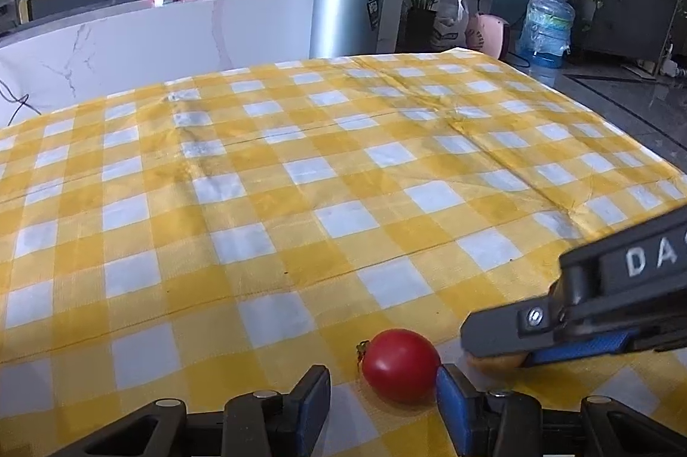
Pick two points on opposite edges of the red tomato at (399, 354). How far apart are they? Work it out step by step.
True span ≈ 2.8 cm
Edge pixels: (387, 398), (406, 330)
Apparent span = √((406 - 387)² + (398 - 330)²) = 71 px
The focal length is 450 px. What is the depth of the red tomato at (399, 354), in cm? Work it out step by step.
Distance = focal length × true span / apparent span = 450 × 2.8 / 71 = 17.7 cm
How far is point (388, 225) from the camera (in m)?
0.258
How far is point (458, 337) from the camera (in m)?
0.203
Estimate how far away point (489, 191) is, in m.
0.297
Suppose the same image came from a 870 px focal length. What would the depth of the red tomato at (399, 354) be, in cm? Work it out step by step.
Distance = focal length × true span / apparent span = 870 × 2.8 / 71 = 34.3 cm
